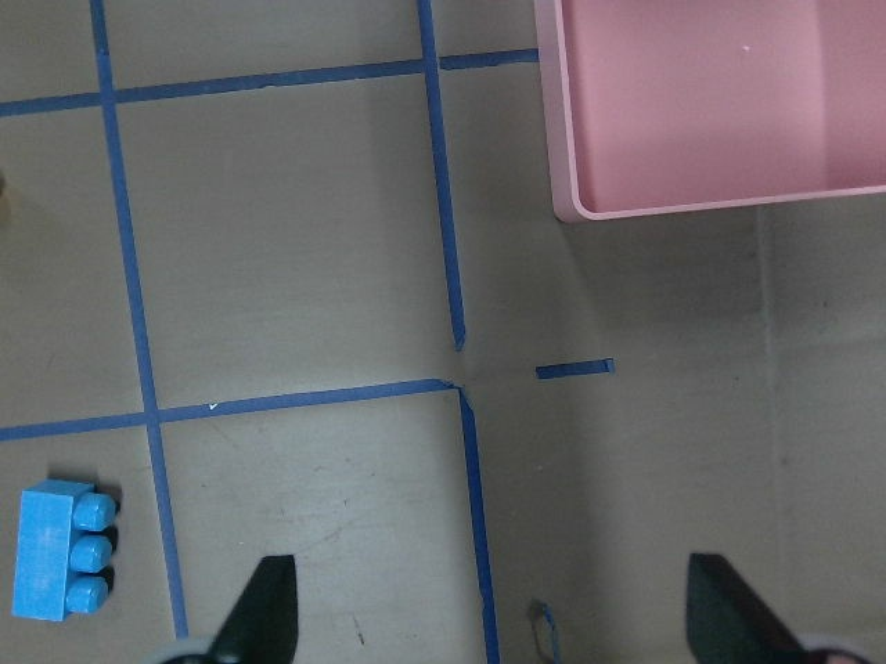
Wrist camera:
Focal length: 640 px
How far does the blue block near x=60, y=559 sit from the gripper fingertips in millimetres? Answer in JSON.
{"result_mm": 438}
